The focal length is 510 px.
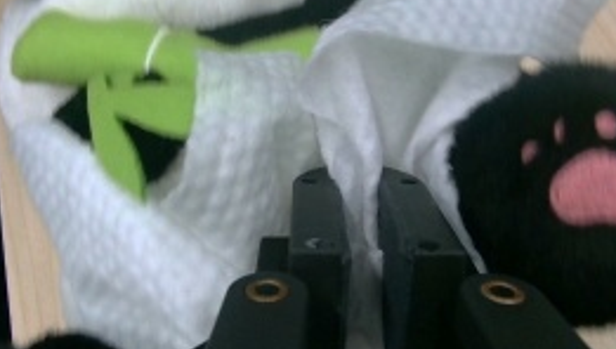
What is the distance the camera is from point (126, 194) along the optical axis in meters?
0.103

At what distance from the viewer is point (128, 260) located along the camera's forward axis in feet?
0.320

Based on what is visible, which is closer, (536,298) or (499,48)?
(536,298)

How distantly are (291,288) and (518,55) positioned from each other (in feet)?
0.227

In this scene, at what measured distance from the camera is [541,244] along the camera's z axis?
80 millimetres

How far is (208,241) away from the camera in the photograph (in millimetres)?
99

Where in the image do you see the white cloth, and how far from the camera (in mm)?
[461,29], 103 mm

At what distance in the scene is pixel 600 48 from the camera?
0.772ft

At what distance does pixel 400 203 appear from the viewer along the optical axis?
8.9 centimetres

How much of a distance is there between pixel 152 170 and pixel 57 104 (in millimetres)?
61

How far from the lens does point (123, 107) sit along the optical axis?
0.110 m

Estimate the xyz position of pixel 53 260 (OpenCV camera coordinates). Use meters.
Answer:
(-0.107, 0.036, 0.213)

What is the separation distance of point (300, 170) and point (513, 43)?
5.1 centimetres

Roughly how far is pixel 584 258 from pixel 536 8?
0.053 m

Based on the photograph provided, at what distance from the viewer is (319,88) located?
0.106 meters

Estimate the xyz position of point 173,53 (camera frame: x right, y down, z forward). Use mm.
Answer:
(-30, -28, 115)

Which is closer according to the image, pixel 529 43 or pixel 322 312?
pixel 322 312

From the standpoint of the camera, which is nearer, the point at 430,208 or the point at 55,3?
the point at 430,208
